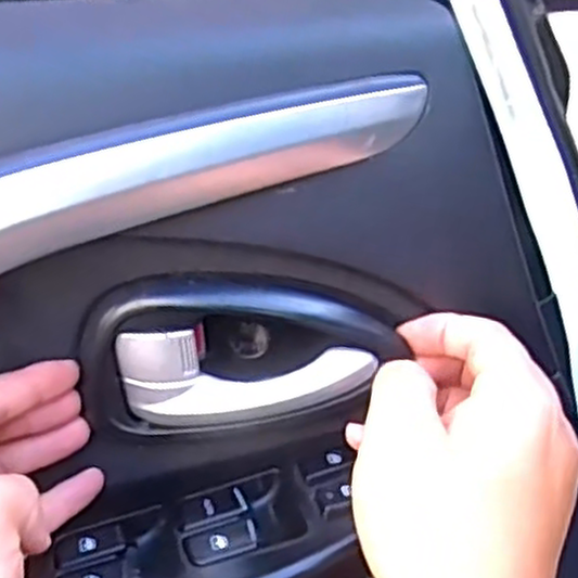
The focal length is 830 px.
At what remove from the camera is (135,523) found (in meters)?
0.367

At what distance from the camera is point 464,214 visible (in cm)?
34.2

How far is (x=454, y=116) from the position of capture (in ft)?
1.066

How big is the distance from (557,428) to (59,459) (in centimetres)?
20.8

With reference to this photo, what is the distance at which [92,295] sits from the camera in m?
0.336

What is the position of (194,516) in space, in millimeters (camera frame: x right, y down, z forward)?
(-41, 99, 357)

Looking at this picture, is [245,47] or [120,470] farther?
[120,470]

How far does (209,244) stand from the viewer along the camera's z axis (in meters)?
0.329

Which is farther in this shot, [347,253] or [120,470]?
[120,470]

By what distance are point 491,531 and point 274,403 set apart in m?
0.116

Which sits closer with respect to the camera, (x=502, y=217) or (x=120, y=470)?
(x=502, y=217)

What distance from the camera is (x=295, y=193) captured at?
0.321 meters

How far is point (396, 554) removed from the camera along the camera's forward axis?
0.920ft

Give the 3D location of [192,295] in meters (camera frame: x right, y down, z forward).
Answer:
(-0.039, 0.003, 0.338)

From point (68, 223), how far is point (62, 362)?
80 millimetres

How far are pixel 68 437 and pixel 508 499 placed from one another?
189mm

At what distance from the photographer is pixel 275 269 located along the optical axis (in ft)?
1.126

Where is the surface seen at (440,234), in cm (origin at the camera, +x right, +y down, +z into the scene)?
(6.2, -2.2, 34.4)

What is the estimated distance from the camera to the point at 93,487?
0.370m

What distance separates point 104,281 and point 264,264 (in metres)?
0.065

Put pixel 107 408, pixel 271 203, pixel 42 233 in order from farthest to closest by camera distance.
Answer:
pixel 107 408 > pixel 271 203 > pixel 42 233

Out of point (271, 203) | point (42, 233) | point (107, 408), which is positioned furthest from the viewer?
point (107, 408)

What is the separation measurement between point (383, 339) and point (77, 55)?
0.171 metres
